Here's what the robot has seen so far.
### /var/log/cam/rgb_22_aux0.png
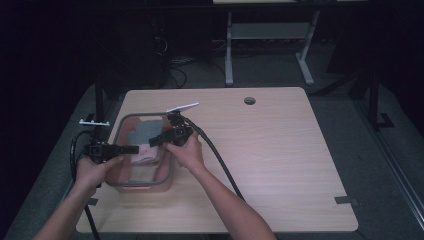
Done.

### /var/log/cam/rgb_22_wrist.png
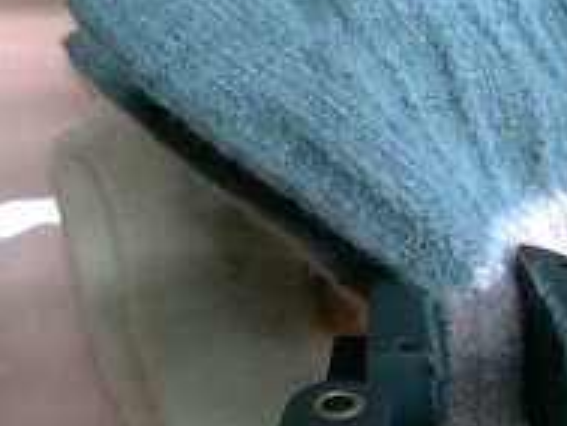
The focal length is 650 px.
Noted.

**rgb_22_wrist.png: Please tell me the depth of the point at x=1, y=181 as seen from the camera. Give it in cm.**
roughly 20.8 centimetres

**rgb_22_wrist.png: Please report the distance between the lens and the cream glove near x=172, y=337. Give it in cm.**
roughly 20.4 centimetres

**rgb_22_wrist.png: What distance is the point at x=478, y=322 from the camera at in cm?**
roughly 8.2 centimetres

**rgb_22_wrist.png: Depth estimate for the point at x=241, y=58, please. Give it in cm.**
roughly 8.9 centimetres

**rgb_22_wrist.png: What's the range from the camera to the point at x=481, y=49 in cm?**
roughly 11.9 centimetres

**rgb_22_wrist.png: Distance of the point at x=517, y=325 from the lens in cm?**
roughly 8.2 centimetres

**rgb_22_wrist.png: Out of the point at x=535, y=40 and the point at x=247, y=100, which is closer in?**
the point at x=247, y=100

